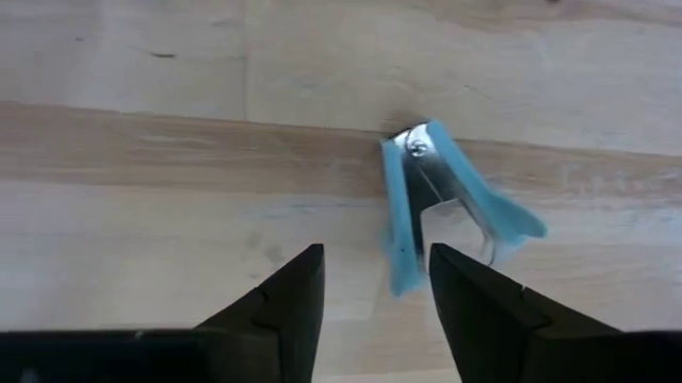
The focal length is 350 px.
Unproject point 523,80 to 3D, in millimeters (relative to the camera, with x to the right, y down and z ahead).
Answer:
(57, -36, 108)

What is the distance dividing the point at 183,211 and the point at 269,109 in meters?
0.048

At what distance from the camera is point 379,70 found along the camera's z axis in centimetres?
10.1

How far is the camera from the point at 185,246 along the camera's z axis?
0.420ft

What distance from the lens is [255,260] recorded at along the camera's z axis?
136mm

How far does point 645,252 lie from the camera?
163 millimetres

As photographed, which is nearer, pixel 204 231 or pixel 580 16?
pixel 580 16

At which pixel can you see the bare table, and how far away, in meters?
(127, 138), 0.103 meters

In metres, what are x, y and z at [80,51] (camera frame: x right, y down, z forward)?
(-0.069, -0.038, 0.089)

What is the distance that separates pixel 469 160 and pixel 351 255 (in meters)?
0.059

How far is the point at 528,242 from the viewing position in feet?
0.487

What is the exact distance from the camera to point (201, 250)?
13.0 centimetres

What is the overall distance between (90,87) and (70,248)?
0.063 meters

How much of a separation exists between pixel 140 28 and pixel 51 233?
3.16 inches

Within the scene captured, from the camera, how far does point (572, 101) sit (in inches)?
4.49

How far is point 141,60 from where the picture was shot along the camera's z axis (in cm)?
9.2

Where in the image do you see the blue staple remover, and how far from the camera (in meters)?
(442, 202), 0.114 meters

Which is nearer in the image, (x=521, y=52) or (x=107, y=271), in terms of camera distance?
(x=521, y=52)

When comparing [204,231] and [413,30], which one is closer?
[413,30]
